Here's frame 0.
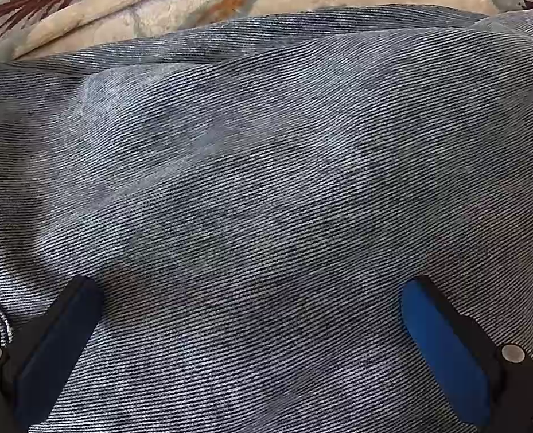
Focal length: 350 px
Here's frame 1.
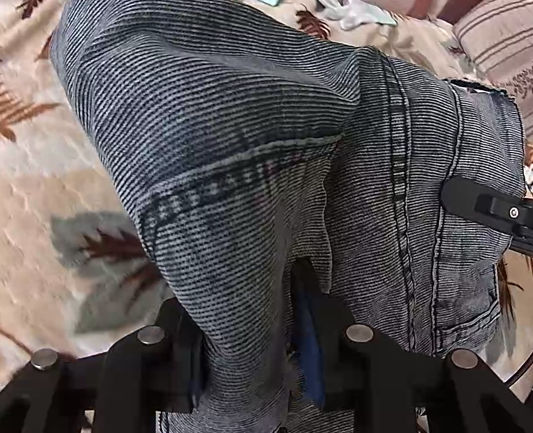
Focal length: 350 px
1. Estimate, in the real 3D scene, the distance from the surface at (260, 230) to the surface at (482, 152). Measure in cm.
15.2
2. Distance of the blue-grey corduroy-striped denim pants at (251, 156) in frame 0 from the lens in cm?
11.3
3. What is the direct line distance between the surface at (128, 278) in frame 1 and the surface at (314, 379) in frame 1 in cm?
18.7
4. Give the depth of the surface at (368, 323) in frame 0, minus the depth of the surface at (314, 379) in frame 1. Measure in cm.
2.0
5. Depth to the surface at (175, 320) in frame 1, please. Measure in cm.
8.7
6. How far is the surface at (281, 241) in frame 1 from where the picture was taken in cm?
9.6
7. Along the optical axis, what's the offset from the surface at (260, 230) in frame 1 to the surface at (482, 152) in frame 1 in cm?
8.3
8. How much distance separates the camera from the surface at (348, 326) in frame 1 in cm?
8.6
